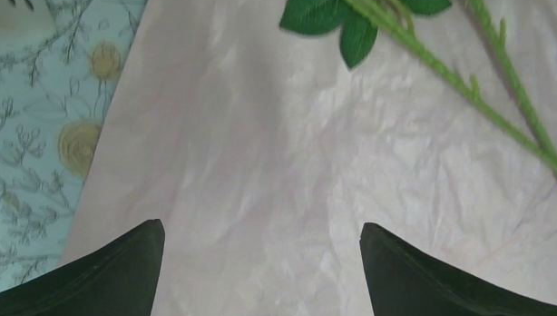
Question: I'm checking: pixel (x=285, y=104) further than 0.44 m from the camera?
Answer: No

